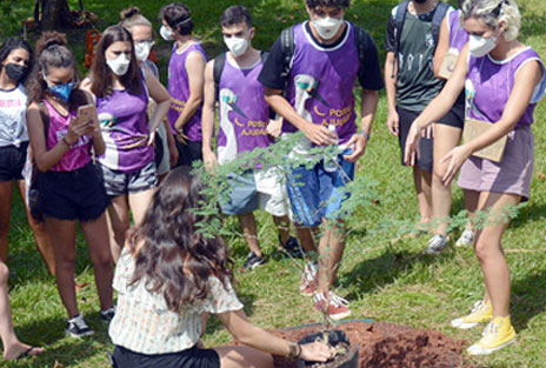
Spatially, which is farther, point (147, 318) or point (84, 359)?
point (84, 359)

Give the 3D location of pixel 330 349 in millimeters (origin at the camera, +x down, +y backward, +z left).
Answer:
(804, -4693, -276)

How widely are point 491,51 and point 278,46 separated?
1279mm

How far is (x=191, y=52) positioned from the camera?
664cm

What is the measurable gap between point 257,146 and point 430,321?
1.55 metres

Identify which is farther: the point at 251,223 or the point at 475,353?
the point at 251,223

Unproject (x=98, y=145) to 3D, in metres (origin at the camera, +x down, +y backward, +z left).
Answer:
(-0.23, -5.67, 1.04)

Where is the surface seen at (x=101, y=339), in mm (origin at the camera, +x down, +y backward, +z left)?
(940, -5819, 1037)

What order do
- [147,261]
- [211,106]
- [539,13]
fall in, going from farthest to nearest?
[539,13] > [211,106] > [147,261]

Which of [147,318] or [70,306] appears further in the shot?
[70,306]

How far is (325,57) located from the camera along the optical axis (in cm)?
561

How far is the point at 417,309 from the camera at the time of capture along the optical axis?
5.85 metres

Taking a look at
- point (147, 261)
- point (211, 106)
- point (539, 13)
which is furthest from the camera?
point (539, 13)

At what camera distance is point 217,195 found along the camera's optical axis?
437 cm

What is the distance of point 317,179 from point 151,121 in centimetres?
130

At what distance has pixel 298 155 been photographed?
211 inches

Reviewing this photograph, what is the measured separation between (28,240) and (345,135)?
9.56ft

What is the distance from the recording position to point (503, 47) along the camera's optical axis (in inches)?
197

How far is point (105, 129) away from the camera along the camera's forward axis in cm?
593

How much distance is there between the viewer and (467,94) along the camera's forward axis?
526 centimetres

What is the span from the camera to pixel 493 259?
5030 millimetres

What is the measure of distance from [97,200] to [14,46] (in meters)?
1.10

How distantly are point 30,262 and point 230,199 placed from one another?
1.86 meters
